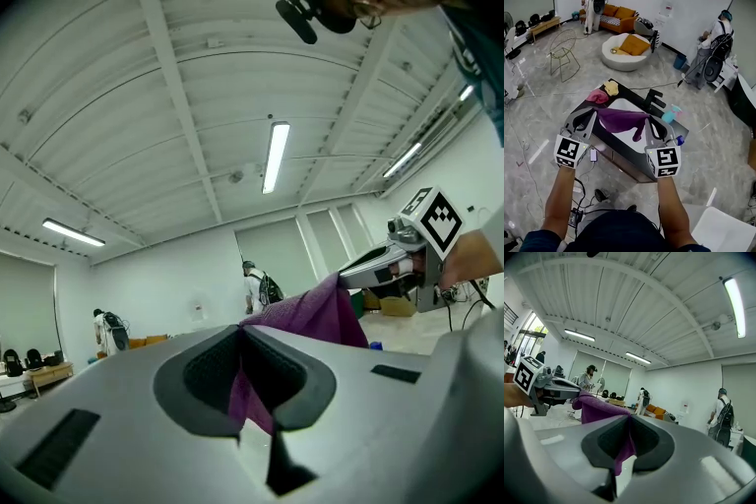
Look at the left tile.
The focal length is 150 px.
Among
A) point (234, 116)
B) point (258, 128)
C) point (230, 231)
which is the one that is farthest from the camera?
point (230, 231)

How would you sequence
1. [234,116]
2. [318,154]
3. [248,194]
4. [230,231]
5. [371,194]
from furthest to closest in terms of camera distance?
[371,194], [230,231], [248,194], [318,154], [234,116]

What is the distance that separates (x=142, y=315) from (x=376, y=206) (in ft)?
23.57

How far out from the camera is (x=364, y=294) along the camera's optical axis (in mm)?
2751

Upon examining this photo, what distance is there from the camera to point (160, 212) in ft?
8.10

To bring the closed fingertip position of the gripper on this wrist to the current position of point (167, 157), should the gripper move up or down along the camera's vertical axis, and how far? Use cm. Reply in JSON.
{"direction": "up", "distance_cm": 122.2}

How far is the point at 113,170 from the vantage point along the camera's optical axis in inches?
49.60

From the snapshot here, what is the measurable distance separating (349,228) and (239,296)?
3487 mm

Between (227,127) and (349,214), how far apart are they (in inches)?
158.30

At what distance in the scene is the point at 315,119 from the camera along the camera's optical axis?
1.51m

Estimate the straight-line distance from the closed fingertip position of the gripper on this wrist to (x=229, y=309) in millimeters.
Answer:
3162

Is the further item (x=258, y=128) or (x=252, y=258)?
(x=252, y=258)

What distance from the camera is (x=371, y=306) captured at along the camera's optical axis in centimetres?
260.5

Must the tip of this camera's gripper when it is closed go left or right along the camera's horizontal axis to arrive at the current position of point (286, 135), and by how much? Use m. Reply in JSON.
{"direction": "right", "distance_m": 0.389}

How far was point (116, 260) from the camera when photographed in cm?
301.1

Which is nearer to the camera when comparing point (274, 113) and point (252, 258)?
point (274, 113)

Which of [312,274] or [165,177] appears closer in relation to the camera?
[165,177]

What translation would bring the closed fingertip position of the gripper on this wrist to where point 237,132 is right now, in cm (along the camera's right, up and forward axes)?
(-16.4, 148.2, 137.4)

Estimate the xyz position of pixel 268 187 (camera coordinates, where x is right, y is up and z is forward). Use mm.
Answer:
(263, 1017, 2238)

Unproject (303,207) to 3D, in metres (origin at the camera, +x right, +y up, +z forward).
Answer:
(1.368, 1.177, 3.753)

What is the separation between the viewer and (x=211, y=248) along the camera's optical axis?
330.4cm

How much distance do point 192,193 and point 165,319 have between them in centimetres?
270.7

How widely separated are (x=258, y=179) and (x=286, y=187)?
2.660ft

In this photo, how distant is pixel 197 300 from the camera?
2998 millimetres

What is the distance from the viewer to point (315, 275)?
348.9cm

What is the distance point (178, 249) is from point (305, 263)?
3.05 metres

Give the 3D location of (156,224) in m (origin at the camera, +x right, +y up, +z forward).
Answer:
(-2.015, 0.575, 2.758)
